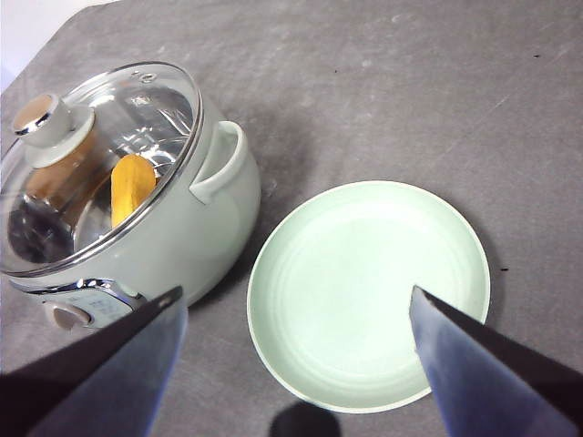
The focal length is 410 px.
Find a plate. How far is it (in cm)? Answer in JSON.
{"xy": [339, 268], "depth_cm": 37.4}
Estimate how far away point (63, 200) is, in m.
0.431
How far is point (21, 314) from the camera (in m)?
0.500
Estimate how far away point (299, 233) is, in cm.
39.8
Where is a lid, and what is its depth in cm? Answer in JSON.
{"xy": [137, 108], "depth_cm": 43.0}
